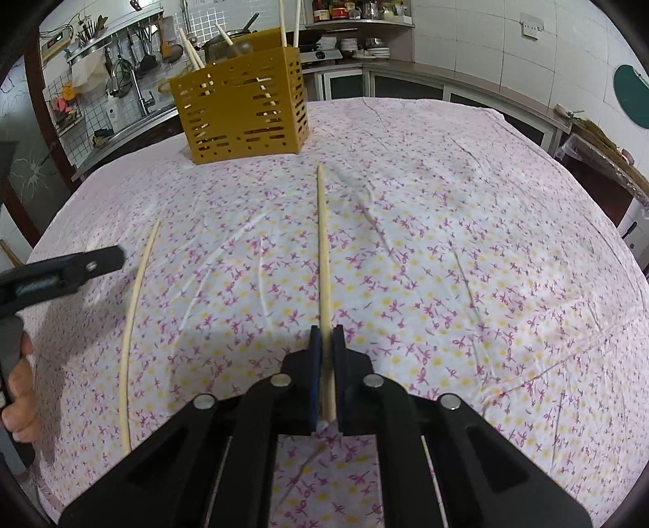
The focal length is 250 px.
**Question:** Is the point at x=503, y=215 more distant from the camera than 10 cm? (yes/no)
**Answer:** yes

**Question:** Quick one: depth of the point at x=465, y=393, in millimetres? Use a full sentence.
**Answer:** The camera is separated from the point at x=465, y=393 by 100 mm.

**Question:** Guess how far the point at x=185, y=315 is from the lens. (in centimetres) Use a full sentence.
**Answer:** Looking through the camera, the point at x=185, y=315 is about 14.5 cm away.

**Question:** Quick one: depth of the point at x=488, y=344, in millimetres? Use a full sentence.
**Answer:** From the lens, the point at x=488, y=344 is about 114 mm away.

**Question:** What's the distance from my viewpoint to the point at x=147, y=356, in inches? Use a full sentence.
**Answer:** Relative to the camera, the point at x=147, y=356 sits at a depth of 5.0 in.

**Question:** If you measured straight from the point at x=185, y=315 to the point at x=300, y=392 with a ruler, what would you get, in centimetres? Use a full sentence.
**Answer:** The direct distance between the point at x=185, y=315 and the point at x=300, y=392 works out to 10.8 cm.

